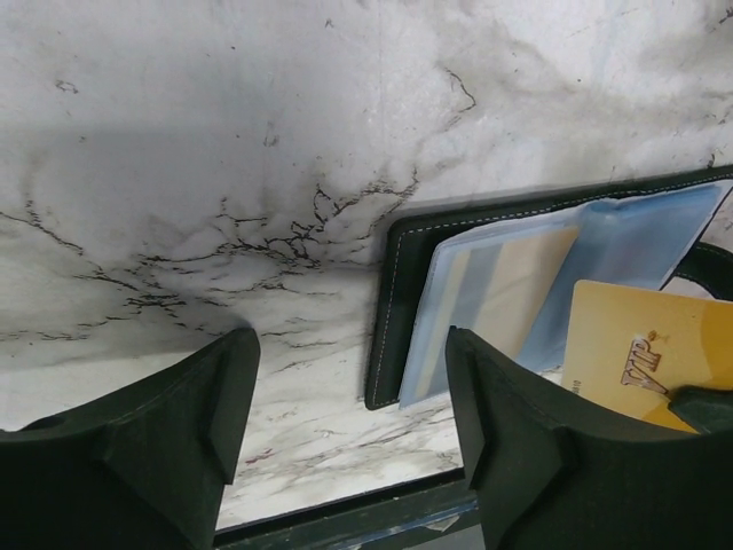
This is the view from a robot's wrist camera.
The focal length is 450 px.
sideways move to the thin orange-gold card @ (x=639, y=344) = Right 10.5 cm
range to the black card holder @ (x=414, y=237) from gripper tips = 4.0 cm
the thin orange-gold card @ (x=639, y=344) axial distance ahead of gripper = 0.5 cm
